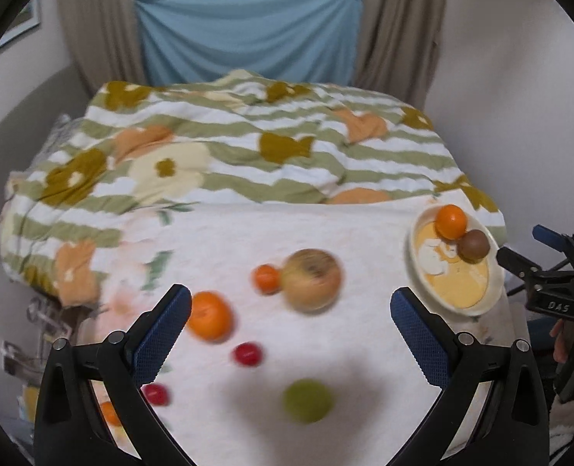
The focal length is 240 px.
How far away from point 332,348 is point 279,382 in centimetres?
7.6

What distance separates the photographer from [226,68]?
116.3 centimetres

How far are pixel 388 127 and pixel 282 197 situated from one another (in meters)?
0.611

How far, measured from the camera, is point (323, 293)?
243 millimetres

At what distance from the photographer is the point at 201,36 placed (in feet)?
3.153

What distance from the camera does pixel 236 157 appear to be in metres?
0.693

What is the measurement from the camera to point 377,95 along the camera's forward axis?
105.0 cm

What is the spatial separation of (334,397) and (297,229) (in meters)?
0.239

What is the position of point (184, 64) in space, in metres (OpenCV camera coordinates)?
(-0.646, -1.028, 1.092)

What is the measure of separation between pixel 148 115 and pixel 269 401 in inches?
36.86

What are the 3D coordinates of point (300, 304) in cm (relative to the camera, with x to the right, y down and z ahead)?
(1.5, 7.9, 25.4)

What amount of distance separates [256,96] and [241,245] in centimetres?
85.8

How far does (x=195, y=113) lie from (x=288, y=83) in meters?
0.558

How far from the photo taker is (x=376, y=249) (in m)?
0.335

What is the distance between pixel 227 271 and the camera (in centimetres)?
31.1

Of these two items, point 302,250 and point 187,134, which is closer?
point 302,250

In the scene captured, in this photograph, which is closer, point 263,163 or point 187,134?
point 263,163

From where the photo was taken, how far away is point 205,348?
0.829ft

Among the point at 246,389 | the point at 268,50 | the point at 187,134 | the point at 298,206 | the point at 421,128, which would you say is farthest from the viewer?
the point at 268,50

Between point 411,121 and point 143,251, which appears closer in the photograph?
point 143,251

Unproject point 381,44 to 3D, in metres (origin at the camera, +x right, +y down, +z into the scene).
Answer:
(0.505, -1.002, 0.895)

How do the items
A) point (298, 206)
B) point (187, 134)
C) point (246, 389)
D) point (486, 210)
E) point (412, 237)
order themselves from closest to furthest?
point (246, 389)
point (412, 237)
point (298, 206)
point (486, 210)
point (187, 134)

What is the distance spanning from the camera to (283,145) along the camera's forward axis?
2.283ft
